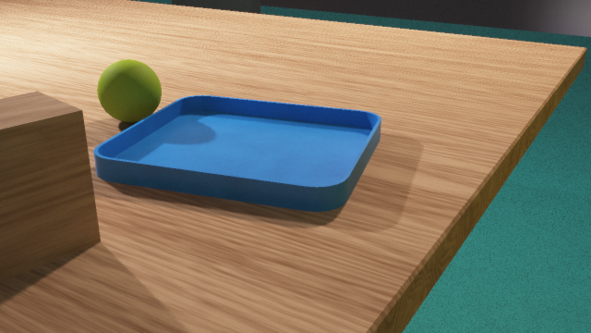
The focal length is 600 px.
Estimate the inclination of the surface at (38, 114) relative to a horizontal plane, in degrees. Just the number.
0
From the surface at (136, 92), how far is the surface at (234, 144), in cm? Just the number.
9.7
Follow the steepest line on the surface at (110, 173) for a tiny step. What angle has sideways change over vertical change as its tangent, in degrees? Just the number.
0
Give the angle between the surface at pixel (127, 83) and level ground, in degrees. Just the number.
61
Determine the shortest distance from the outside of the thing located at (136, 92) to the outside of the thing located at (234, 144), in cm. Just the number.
0.9
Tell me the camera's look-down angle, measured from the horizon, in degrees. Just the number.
23
